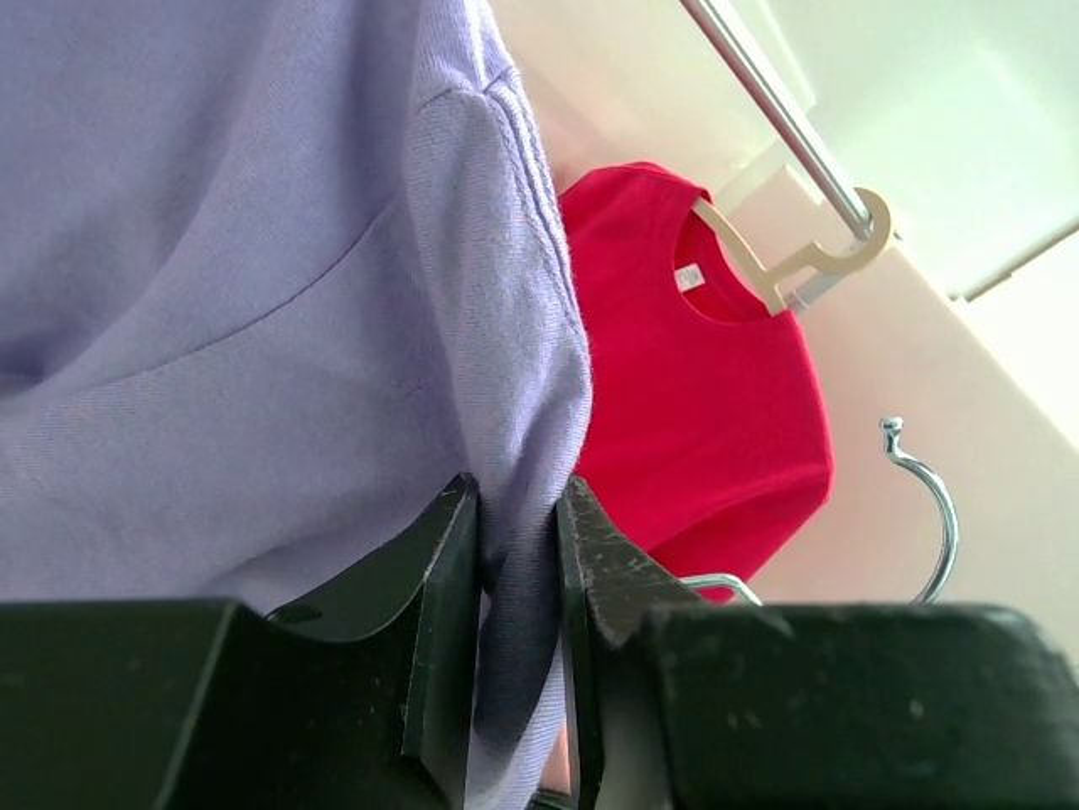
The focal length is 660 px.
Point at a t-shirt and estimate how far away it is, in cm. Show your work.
Position in the image: (705, 459)
Endpoints: (688, 183), (711, 570)
Span in pixels = √((711 − 688)² + (570 − 183)²) = 388 px
Actual span ≈ 38.7 cm
Depth = focal length × actual span / span in pixels = 660 × 38.7 / 388 = 65.8 cm
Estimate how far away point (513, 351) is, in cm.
12.7
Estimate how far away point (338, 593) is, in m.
0.080
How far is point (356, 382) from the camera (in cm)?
16.0
